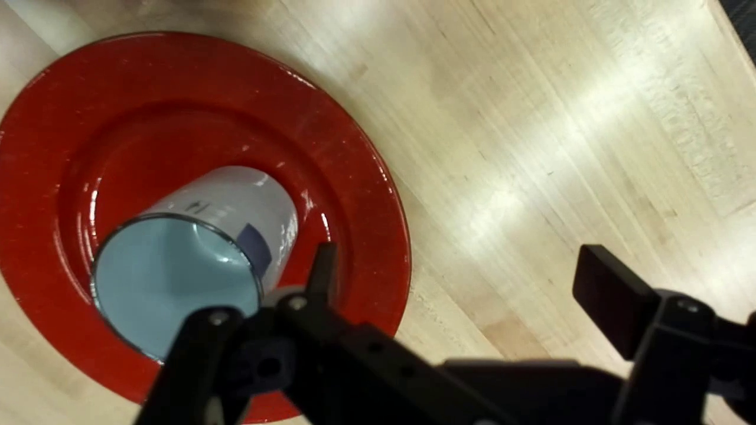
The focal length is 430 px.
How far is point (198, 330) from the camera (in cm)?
10.1
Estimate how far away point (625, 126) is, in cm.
24.3
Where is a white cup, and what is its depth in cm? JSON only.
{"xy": [195, 255], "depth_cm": 26.4}
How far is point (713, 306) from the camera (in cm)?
28.0
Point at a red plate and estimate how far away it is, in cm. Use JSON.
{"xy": [161, 107], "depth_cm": 24.5}
